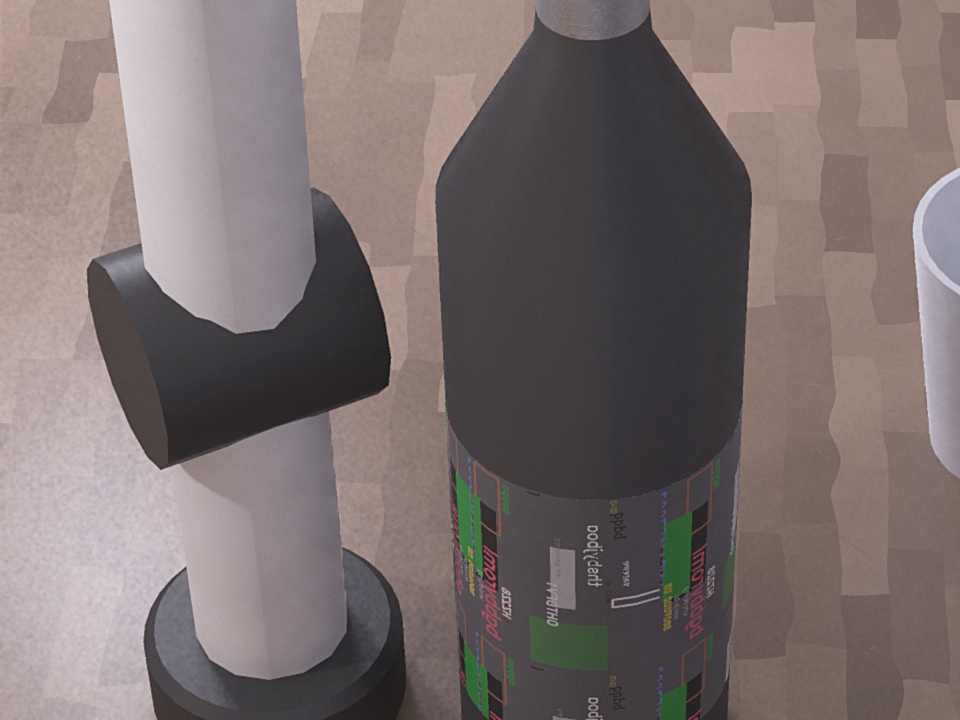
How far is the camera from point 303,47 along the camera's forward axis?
122.7 cm

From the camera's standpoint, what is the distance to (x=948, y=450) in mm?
1018

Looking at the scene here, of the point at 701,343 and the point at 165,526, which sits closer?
the point at 701,343

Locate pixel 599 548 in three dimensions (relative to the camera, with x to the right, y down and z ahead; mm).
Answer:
(35, 55, 817)

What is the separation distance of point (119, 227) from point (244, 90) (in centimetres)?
39.7

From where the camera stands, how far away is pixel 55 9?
1253 mm

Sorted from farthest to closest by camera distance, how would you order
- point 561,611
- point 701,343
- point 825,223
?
point 825,223 > point 561,611 > point 701,343

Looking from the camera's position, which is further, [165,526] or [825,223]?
[825,223]

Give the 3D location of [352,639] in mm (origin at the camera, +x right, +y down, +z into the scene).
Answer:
(-42, 92, 927)

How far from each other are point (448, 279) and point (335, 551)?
0.488 feet

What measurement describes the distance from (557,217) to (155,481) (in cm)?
32.9

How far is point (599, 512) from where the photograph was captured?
31.76 inches

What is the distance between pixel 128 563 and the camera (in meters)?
1.003

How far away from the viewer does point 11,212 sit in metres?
1.150

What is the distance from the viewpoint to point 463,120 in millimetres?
1186

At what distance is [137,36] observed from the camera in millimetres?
745

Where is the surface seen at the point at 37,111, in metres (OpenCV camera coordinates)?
(-0.188, -0.106, 1.199)

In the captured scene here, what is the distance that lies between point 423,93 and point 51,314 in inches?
7.80

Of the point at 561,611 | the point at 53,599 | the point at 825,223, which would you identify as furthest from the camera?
the point at 825,223

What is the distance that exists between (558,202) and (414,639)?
269 millimetres

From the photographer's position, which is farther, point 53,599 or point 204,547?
point 53,599

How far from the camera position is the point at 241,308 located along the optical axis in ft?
2.645

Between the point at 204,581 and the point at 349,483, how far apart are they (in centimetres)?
14.3
